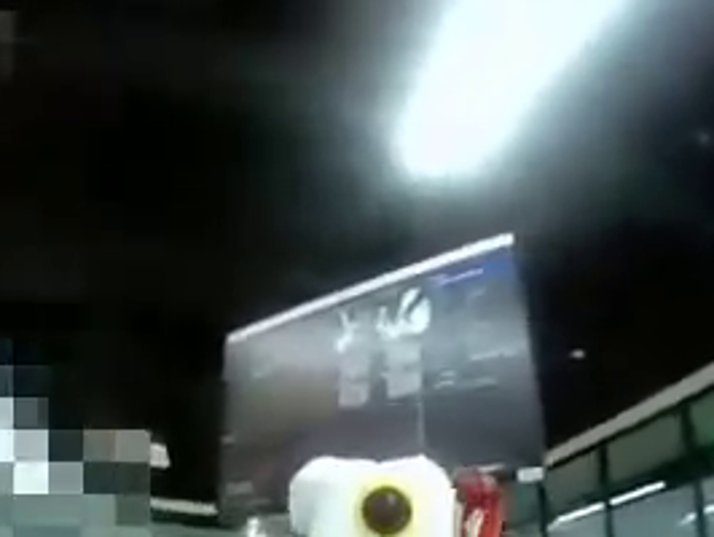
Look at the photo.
Query: Which is nearest the camera out of the surface at (326, 275) and the surface at (199, 30)?
Result: The surface at (199, 30)
Query: camera to the surface at (621, 84) distance pls
Result: 1.87 m
Query: How far is the surface at (331, 65) from me, looking through this camera?
Result: 1.99 m
Query: How far does the camera sit from the surface at (55, 253)?
Result: 2.81 m
